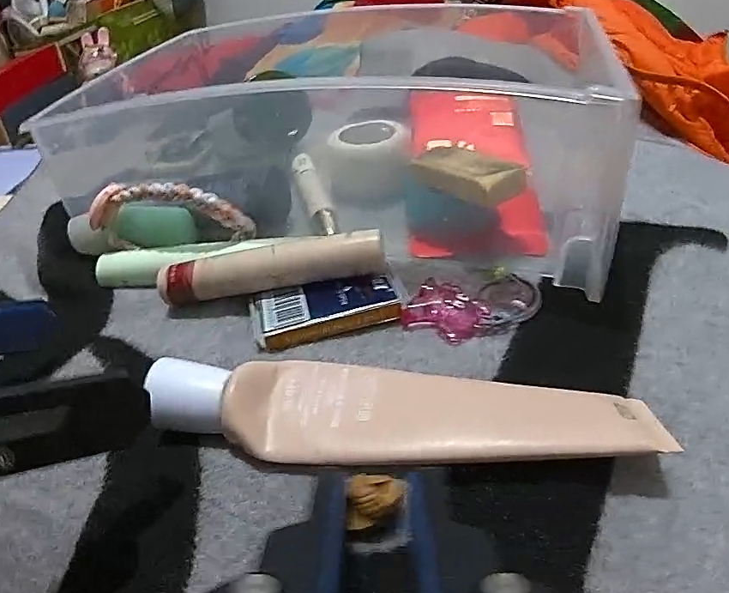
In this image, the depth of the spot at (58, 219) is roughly 27 cm.
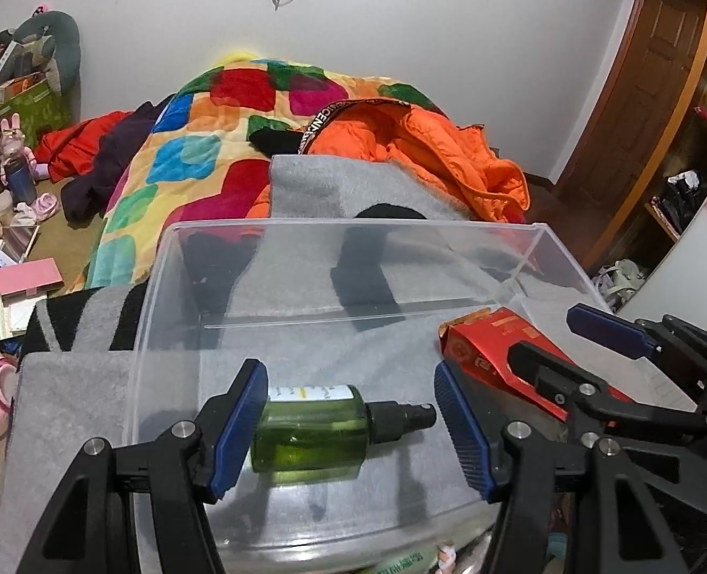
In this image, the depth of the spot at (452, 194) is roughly 42 cm.
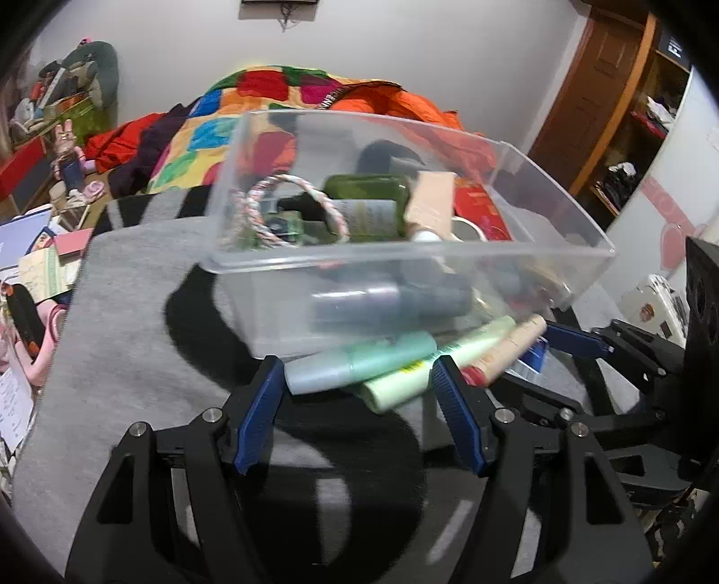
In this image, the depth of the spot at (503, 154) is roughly 23 cm.
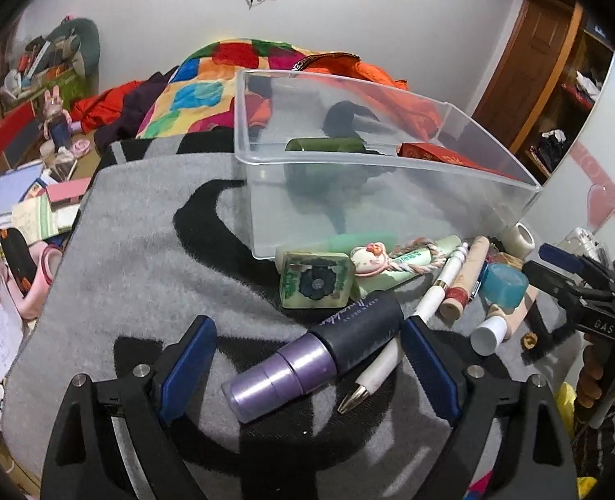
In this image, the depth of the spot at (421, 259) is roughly 15 cm.
